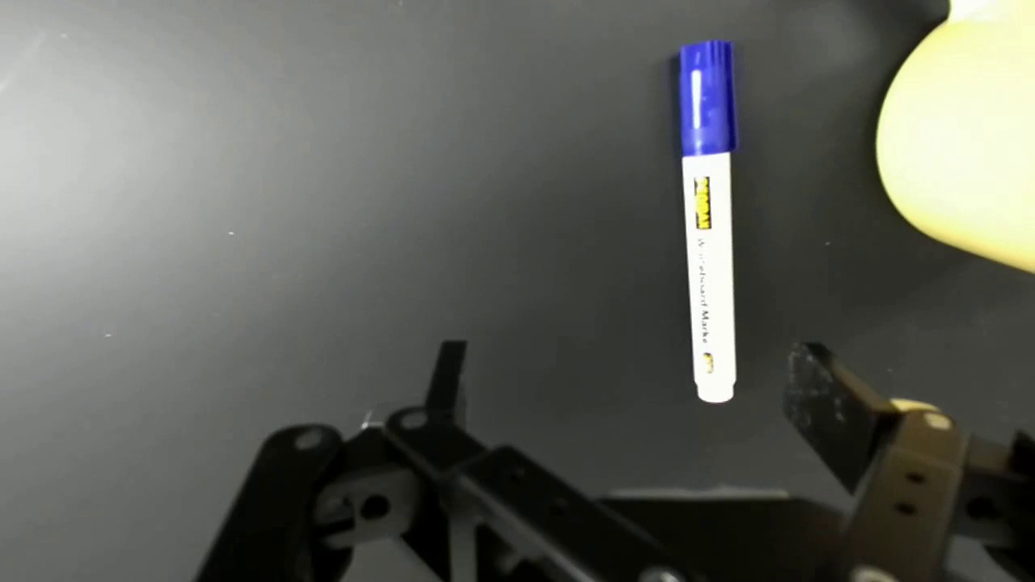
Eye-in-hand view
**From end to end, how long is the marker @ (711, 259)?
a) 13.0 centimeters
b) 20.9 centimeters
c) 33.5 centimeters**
a

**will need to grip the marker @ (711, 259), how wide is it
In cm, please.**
1.6 centimeters

